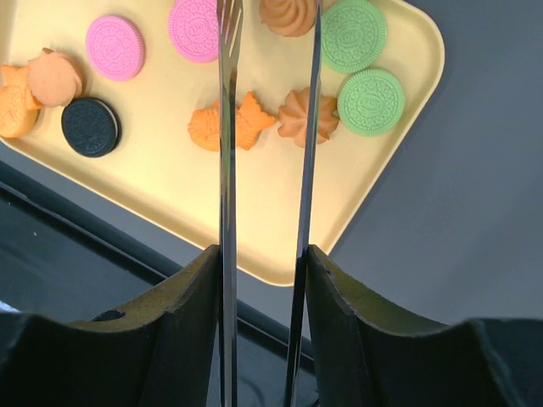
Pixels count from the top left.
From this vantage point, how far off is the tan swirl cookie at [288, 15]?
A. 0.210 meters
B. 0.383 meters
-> A
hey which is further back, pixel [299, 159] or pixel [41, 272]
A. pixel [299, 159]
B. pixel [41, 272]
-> B
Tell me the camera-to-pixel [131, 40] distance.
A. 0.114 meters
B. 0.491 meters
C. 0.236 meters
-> C
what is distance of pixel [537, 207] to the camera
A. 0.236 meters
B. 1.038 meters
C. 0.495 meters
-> A
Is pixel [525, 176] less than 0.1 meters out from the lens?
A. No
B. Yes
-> A
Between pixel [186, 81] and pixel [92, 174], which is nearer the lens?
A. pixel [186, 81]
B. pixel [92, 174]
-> A
